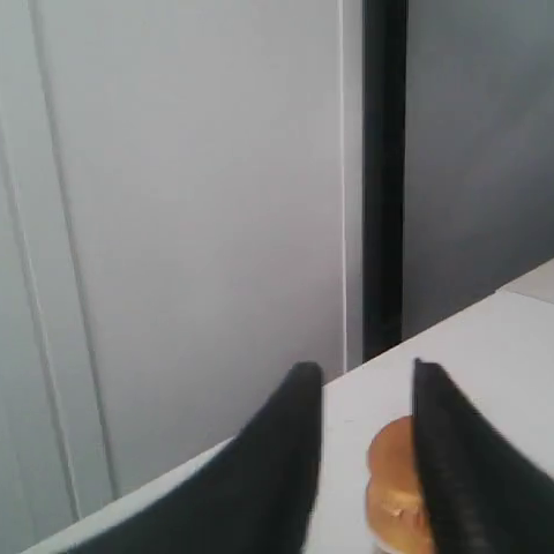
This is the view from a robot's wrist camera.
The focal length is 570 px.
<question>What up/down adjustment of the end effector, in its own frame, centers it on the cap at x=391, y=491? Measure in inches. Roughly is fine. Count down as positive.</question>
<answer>3</answer>
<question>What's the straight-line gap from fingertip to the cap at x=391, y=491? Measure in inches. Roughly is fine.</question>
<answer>4</answer>
